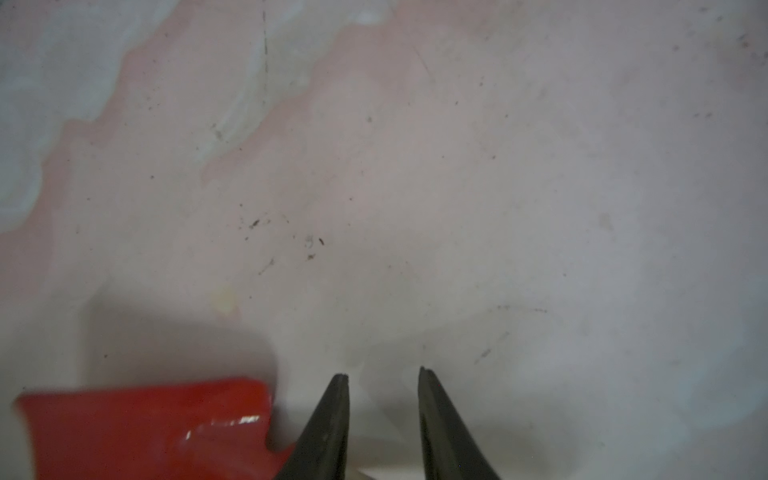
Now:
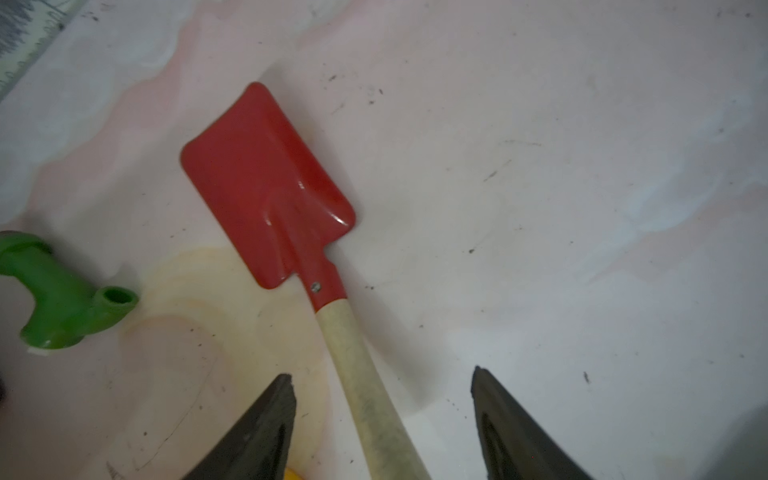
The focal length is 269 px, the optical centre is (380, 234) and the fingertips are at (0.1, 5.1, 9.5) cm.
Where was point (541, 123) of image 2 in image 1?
[544, 280]
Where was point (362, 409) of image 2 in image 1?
out of view
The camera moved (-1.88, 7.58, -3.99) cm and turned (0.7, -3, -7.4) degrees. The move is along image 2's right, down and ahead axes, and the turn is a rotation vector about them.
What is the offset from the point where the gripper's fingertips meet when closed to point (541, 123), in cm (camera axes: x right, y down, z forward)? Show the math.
Same point in image 1: (544, 280)
Lens distortion: small
Without the rotation = (544, 280) rotated by (-0.7, 3, 7.4) degrees = (557, 307)
Disparity in y = 307 - 123 = 184 px
Pixels from centre = 307 - 234 = 73 px
Depth = (focal length * move down - pixels from centre * move ahead) / disparity = (269 * 7.58 - 73 * (-3.99)) / 184 = (2039.02 - (-291.27)) / 184 = 2330.29 / 184 = 12.7 cm
Right of the camera: about 7.6 cm
Down from the camera: about -4.9 cm
From the fingertips = (right, down, depth) - fingertips = (7.6, -4.9, 12.7) - (0.1, 5.1, 9.5) = (7.5, -10.0, 3.2) cm
Between the fingers? no
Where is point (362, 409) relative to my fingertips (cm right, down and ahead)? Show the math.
Same point in image 1: out of view, so can't triangulate
Estimated depth: about 10.9 cm
Right of the camera: about -0.7 cm
Down from the camera: about 6.6 cm
From the fingertips = (right, down, depth) - fingertips = (-0.7, 6.6, 10.9) - (0.1, 5.1, 9.5) = (-0.8, 1.5, 1.4) cm
Between the fingers? no
